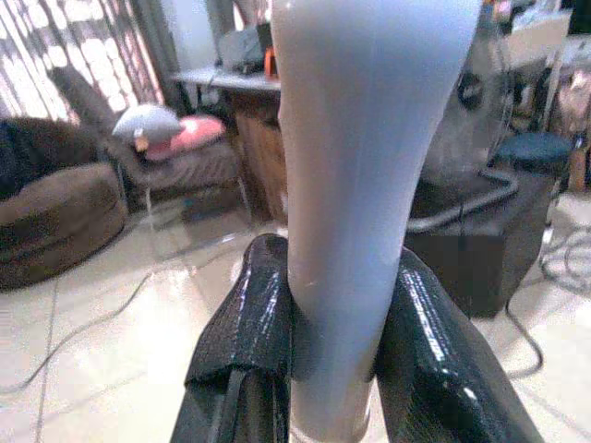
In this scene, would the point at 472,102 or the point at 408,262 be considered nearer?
the point at 408,262

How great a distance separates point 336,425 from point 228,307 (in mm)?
47

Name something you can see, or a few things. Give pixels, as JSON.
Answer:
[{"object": "broom", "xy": [343, 185]}]

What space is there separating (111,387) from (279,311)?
3.757ft

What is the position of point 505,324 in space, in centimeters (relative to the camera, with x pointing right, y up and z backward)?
(53.1, -25.8, -95.4)

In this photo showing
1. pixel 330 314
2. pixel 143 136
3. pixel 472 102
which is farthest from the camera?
pixel 143 136

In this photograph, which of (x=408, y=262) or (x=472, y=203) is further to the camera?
(x=472, y=203)

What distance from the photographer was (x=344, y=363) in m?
0.074

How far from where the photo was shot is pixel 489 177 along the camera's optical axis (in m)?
1.046

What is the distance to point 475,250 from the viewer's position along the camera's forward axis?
2.914 feet

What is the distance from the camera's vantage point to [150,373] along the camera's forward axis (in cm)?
102.3

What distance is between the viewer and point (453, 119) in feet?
2.752

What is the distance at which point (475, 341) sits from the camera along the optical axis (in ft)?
0.201

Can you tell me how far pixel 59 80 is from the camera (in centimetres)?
118.7

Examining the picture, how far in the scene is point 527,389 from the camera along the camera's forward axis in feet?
2.689

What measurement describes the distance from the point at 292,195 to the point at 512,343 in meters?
1.038

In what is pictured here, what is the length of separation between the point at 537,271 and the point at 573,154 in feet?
1.779

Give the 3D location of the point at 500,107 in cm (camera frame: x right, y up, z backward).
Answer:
(48.9, 27.8, -89.6)
